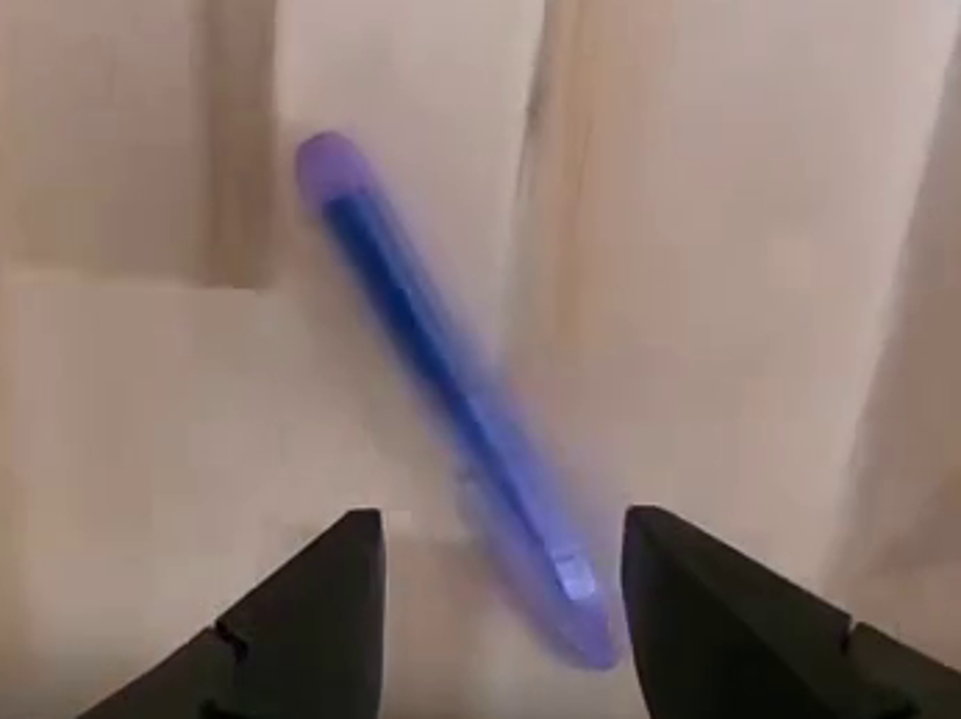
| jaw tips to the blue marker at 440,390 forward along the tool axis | 4.4 centimetres |
